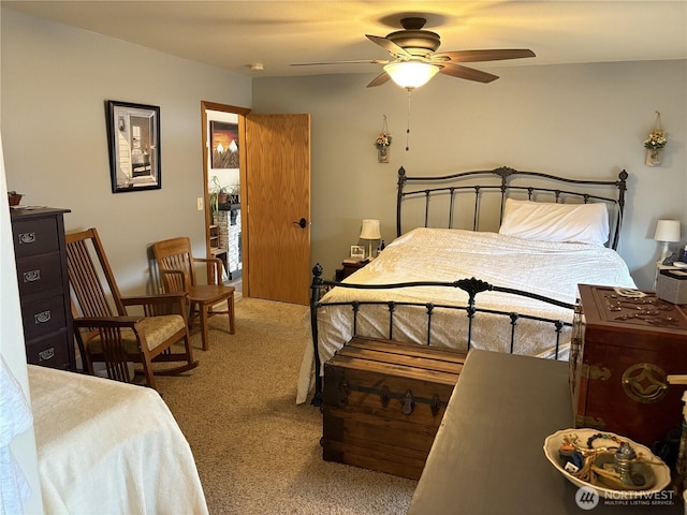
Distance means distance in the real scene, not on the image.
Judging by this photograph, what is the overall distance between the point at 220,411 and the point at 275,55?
2671 mm

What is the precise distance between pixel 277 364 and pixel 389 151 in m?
2.30

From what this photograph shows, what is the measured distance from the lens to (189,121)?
4.48 m

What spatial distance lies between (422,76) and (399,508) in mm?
2216

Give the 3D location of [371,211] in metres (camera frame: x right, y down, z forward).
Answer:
(0.28, -0.45, 5.14)

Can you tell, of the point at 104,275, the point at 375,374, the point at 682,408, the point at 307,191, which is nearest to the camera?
the point at 682,408

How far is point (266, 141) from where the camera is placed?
5.25 meters

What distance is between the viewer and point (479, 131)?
4.63 meters

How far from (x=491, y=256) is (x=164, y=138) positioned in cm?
277

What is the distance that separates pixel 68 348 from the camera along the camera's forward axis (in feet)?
9.57

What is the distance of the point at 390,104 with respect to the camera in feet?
16.0

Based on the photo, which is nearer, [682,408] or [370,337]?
[682,408]

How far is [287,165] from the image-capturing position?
520 cm

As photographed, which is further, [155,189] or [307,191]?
[307,191]

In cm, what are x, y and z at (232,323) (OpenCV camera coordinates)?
(-95, 57, 445)

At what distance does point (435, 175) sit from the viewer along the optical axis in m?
4.85

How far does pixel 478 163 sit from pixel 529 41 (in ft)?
4.49

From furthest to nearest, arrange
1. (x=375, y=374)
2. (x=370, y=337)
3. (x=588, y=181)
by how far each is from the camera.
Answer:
(x=588, y=181) → (x=370, y=337) → (x=375, y=374)

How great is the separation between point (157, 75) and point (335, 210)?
6.81 feet

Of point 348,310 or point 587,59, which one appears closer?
point 348,310

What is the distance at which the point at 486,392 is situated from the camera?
134cm

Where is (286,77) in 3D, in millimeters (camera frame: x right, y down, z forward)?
(-577, -1805, 5211)

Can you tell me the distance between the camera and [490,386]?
4.50ft
